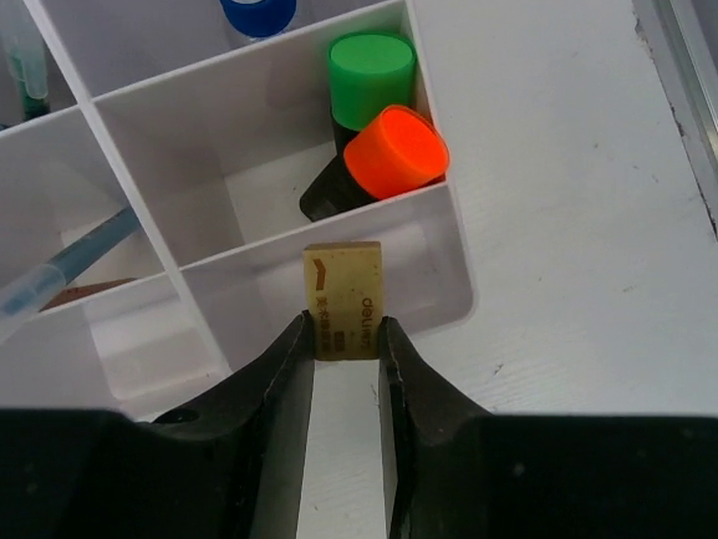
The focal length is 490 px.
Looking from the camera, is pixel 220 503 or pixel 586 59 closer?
pixel 220 503

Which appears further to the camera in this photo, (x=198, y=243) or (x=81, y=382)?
(x=81, y=382)

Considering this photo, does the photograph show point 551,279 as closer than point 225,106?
No

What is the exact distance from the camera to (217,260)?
0.529ft

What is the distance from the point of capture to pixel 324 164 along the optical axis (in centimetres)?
24.6

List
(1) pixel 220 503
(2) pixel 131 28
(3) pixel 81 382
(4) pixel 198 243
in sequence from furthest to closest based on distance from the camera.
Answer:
1. (3) pixel 81 382
2. (4) pixel 198 243
3. (2) pixel 131 28
4. (1) pixel 220 503

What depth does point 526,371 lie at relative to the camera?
0.801 feet

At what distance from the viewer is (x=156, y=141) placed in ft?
0.57

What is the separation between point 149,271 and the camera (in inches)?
9.93

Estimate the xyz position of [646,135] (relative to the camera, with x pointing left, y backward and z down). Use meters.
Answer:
(-0.144, -0.240, -0.067)

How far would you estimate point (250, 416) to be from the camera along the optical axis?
7.5 cm

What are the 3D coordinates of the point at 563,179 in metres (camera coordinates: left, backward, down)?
(-0.103, -0.243, -0.045)

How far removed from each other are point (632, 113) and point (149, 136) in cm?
22.4

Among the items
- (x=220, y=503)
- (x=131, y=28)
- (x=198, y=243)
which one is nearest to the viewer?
(x=220, y=503)

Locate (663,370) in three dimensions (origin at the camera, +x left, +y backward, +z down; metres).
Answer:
(-0.154, -0.240, 0.051)

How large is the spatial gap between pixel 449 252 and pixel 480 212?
7.6 centimetres

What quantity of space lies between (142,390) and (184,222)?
0.12 m

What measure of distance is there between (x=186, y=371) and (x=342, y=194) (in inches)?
5.27

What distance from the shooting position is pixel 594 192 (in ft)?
0.79

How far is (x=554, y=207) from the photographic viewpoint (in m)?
0.24

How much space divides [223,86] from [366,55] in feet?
0.15

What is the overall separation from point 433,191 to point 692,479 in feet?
0.44

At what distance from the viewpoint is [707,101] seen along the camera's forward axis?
0.25 meters
